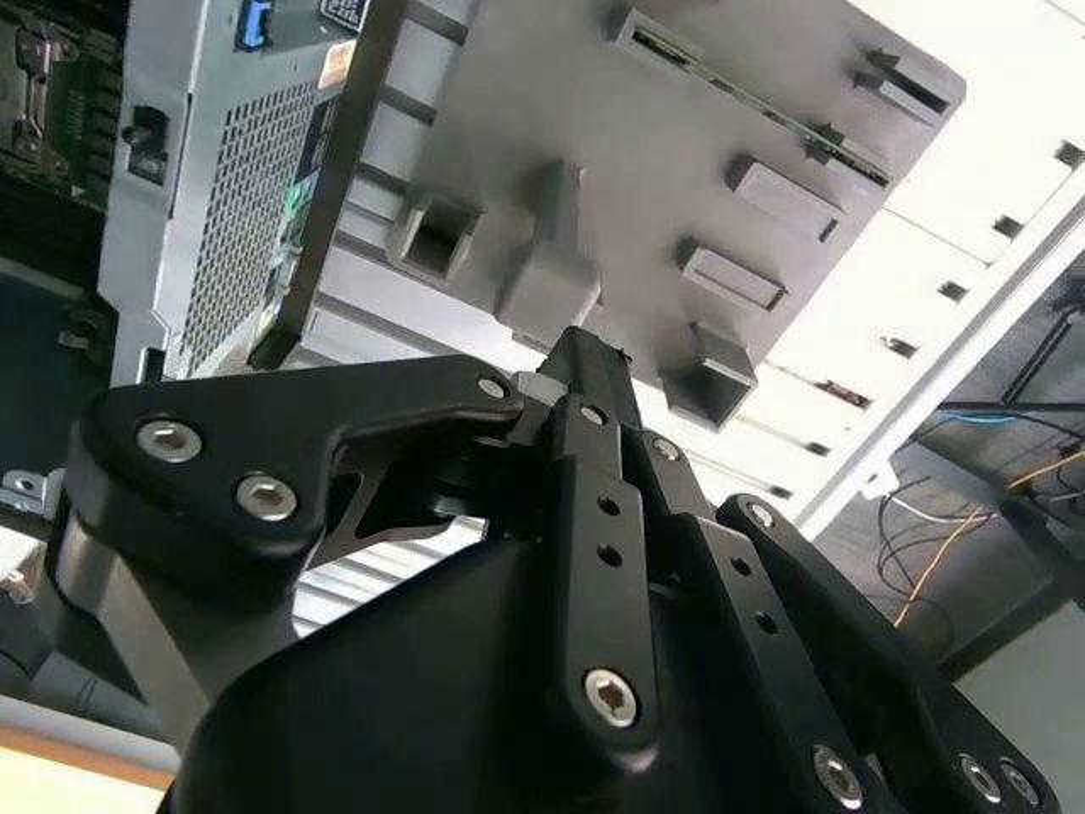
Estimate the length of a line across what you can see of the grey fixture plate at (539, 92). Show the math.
Physical size: about 21.5 cm
Edges: (456, 65), (854, 237)
Apparent size = sqrt((854 - 456)^2 + (237 - 65)^2) = 434 px
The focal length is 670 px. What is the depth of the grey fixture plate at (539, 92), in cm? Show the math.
Depth = focal length * physical size / apparent size = 670 * 21.5 / 434 = 33.2 cm
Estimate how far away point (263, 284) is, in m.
0.31
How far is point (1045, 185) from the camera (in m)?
0.33
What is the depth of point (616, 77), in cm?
30.9
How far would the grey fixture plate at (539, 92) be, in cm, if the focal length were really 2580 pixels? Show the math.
Depth = focal length * physical size / apparent size = 2580 * 21.5 / 434 = 127.8 cm
